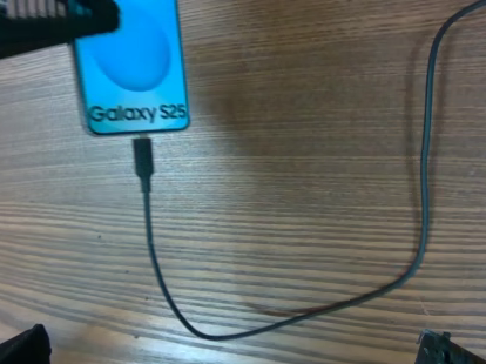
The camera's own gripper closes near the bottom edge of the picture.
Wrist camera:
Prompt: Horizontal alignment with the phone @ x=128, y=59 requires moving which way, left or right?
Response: Left.

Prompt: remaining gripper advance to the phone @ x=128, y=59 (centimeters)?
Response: 16.8 centimeters.

